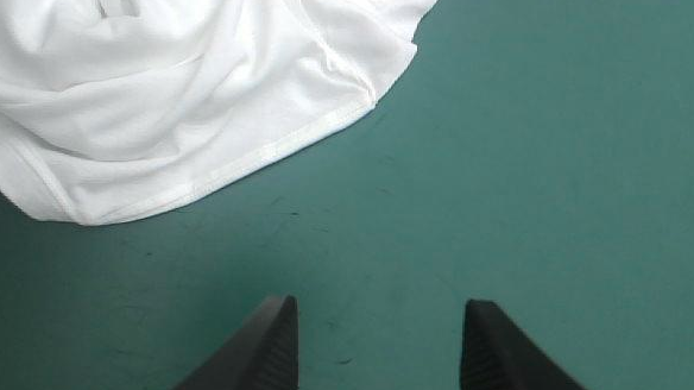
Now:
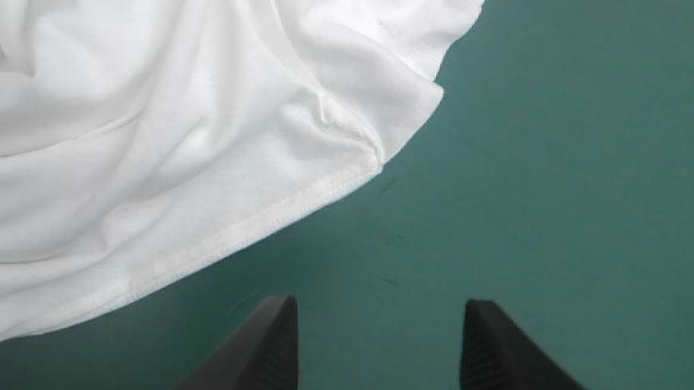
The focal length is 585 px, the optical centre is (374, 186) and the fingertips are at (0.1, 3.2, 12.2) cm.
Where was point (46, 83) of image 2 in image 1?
[145, 23]
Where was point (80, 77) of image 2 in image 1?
[165, 22]
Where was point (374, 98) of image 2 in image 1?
[366, 53]
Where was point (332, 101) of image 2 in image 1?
[335, 55]
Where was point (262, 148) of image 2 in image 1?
[285, 90]
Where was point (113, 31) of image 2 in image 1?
out of view
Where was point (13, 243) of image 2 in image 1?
[116, 142]
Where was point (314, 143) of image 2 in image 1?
[323, 85]
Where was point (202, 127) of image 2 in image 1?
[244, 66]
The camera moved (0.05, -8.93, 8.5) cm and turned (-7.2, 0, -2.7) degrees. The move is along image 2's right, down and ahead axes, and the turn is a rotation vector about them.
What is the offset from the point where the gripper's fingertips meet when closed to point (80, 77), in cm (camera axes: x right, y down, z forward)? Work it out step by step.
Match in image 1: (165, 22)
Lens distortion: small
With the camera's turn undone = (165, 22) rotated by (7.2, 0, 2.7) degrees = (165, -71)
Shift in y = -71 - 77 = -148 px
Pixels from centre = -71 - 186 = -257 px
Depth = (focal length · move down - pixels from centre · move ahead) / shift = (585 · (-8.93) - (-257) · 8.5) / (-148) = (-5224.05 - (-2184.5)) / (-148) = -3039.55 / (-148) = 20.5 cm
Right of the camera = (x - centre x) · depth / focal length = (80 - 374) · 20.5 / 585 = -10.3 cm
Down from the camera = (y - centre y) · depth / focal length = (77 - 186) · 20.5 / 585 = -3.8 cm
Offset = (right, down, depth) - fingertips = (-10.3, -3.8, 20.5) - (0.1, 3.2, 12.2) = (-10.4, -7.0, 8.3) cm
Between the fingers? no
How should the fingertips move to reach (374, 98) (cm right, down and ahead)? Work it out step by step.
Match in image 1: (366, 53)
Lens distortion: small
With the camera's turn undone = (366, 53) rotated by (7.2, 0, 2.7) degrees = (374, -27)
Shift in y = -27 - 98 = -125 px
Pixels from centre = -27 - 186 = -213 px
Depth = (focal length · move down - pixels from centre · move ahead) / shift = (585 · (-8.93) - (-213) · 8.5) / (-125) = (-5224.05 - (-1810.5)) / (-125) = -3413.55 / (-125) = 27.3 cm
Right of the camera = (x - centre x) · depth / focal length = (374 - 374) · 27.3 / 585 = 0.0 cm
Down from the camera = (y - centre y) · depth / focal length = (98 - 186) · 27.3 / 585 = -4.1 cm
Offset = (right, down, depth) - fingertips = (0.0, -4.1, 27.3) - (0.1, 3.2, 12.2) = (-0.1, -7.3, 15.1) cm
Between the fingers? no
